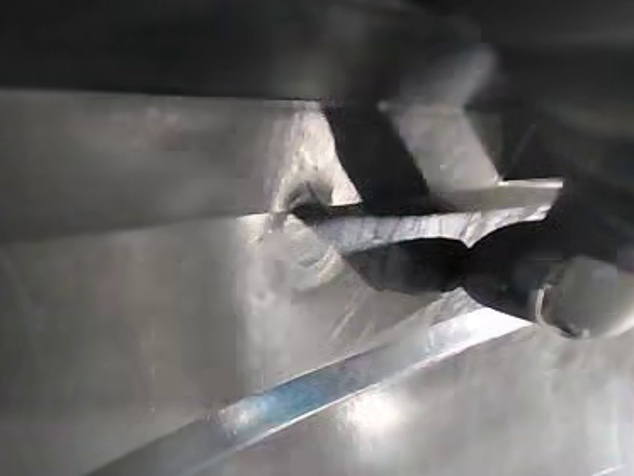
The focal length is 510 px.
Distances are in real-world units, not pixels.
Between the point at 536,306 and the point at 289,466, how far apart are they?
48mm

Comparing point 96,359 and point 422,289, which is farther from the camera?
point 422,289

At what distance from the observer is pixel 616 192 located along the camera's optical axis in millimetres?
58

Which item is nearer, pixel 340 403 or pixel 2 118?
pixel 2 118

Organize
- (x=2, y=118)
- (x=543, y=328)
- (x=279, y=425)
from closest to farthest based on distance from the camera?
(x=2, y=118) → (x=279, y=425) → (x=543, y=328)

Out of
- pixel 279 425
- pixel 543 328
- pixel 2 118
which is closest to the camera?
pixel 2 118

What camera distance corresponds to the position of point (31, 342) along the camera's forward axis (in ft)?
0.208

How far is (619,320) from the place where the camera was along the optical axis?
7.1 centimetres

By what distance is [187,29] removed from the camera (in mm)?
59

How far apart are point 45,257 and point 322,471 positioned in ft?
0.194

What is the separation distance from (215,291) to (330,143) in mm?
30

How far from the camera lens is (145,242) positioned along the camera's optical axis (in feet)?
0.231

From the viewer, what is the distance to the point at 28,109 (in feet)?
0.207

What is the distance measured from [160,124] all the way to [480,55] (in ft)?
0.141

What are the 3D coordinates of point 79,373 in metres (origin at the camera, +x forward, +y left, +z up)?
(0.066, 0.032, -0.018)

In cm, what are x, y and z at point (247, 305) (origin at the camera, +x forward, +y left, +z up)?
(8.0, 1.1, -1.1)

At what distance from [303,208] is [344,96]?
18 mm

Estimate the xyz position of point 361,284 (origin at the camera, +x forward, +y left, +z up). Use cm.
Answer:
(9.4, -0.8, -0.9)

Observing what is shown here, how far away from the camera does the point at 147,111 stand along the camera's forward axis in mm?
70

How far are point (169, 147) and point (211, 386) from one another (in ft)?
0.116

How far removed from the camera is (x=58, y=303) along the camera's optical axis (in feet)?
0.213

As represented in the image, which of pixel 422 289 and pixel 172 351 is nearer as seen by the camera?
pixel 172 351

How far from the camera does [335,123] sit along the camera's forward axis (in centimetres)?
8.6
